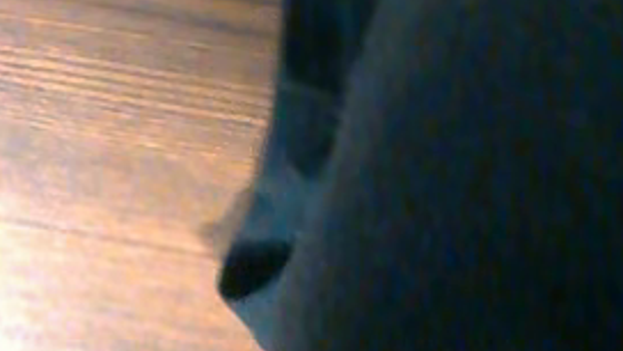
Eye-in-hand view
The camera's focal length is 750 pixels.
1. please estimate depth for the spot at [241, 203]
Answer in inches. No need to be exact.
That's 9 inches.
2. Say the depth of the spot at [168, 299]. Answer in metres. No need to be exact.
Its depth is about 0.23 metres.
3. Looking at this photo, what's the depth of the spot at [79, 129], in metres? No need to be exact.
0.21 metres.
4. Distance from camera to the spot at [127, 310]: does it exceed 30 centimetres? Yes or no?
no
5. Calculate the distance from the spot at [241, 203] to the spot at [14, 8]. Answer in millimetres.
About 80 millimetres apart.
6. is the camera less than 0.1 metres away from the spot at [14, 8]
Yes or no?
no
